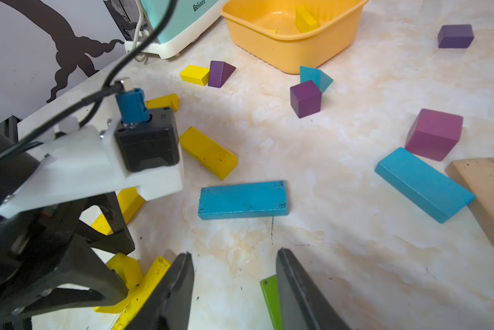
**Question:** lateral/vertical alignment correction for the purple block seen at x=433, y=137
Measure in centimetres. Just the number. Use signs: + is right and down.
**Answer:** (+17.9, -1.4)

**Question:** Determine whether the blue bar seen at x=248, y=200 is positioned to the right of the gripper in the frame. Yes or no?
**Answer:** yes

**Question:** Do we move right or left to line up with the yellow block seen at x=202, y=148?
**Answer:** left

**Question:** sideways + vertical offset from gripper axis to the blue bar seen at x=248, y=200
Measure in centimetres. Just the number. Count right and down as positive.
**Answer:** (+1.3, +4.7)

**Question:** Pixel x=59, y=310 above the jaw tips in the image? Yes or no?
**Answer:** no

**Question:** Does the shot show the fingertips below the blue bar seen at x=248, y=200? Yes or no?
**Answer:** yes

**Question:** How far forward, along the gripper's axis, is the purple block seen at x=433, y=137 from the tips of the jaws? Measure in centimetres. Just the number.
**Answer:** 10.6

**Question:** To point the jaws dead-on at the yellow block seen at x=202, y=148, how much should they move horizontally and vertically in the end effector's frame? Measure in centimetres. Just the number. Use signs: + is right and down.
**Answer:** (-4.3, +3.0)

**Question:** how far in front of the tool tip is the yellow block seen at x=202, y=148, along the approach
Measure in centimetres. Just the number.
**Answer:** 17.0

